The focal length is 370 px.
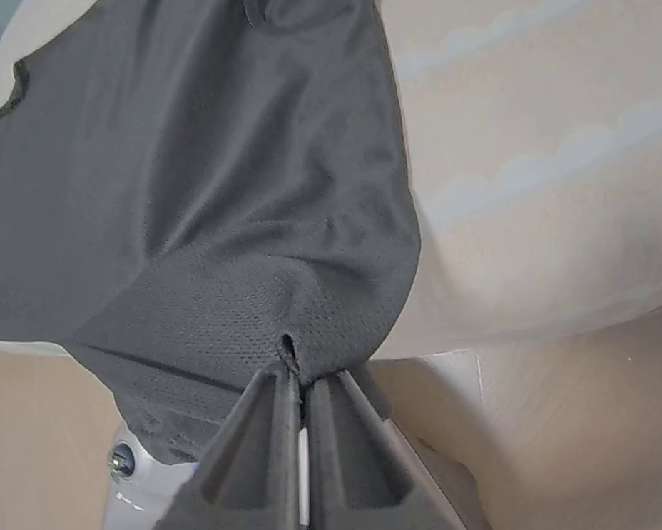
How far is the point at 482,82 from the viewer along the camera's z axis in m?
0.15

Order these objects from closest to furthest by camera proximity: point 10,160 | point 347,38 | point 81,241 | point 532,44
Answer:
point 532,44 → point 347,38 → point 81,241 → point 10,160

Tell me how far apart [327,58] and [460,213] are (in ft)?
0.37

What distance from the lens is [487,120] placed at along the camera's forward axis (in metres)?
0.15

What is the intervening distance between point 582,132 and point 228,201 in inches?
6.76

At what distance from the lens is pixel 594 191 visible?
13.1 centimetres

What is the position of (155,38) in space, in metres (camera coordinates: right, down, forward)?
(-0.156, -0.195, 0.264)

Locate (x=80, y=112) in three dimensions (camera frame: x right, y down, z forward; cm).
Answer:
(-24.4, -13.8, 29.0)

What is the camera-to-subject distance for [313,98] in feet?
0.59

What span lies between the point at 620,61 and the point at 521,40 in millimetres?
48

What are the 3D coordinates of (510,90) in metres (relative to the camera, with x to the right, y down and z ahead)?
(0.084, -0.075, 0.147)

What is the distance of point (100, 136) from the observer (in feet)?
0.86

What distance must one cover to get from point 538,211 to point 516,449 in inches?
20.24

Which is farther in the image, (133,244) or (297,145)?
(133,244)

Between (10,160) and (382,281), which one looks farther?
(10,160)

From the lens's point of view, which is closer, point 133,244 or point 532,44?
point 532,44

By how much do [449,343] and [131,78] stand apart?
0.31 metres

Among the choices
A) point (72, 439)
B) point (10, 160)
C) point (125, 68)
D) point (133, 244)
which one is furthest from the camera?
point (72, 439)

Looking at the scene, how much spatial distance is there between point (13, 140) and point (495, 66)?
545 millimetres

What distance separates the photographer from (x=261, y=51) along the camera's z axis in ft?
0.67

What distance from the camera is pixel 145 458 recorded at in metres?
0.39

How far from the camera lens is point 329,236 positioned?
0.16 metres

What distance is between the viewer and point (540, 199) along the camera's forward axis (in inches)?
5.50
